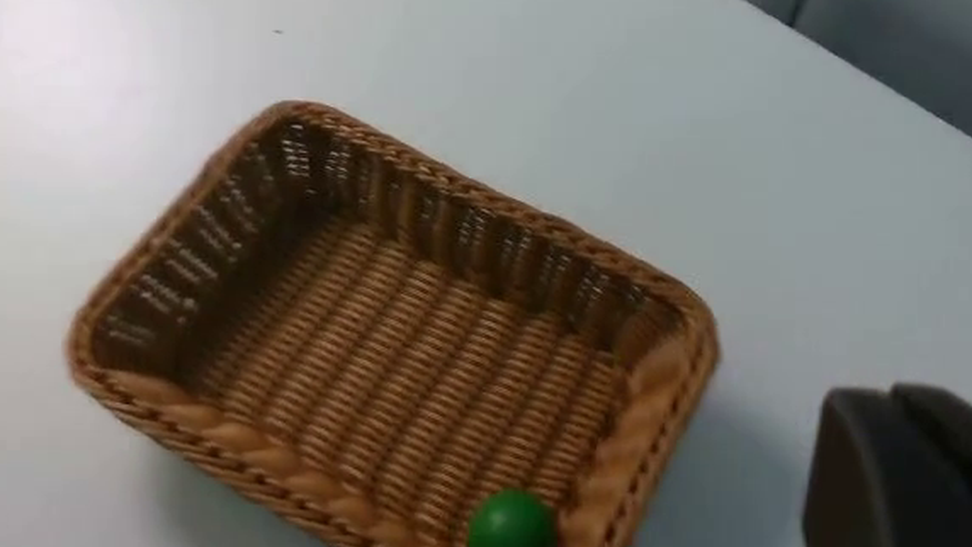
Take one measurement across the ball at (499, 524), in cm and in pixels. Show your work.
Physical size: about 4.2 cm
Opposite edges: (469, 524), (554, 524)
Size in the image = 554 - 469 = 85 px
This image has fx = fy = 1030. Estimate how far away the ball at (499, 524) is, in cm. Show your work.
Depth = focal length * physical size / size in the image = 1030 * 4.2 / 85 = 50.9 cm
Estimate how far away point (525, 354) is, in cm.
58.5
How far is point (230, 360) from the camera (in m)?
0.580
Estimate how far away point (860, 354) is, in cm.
59.9
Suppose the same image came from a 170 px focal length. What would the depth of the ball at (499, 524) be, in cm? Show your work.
Depth = focal length * physical size / size in the image = 170 * 4.2 / 85 = 8.4 cm
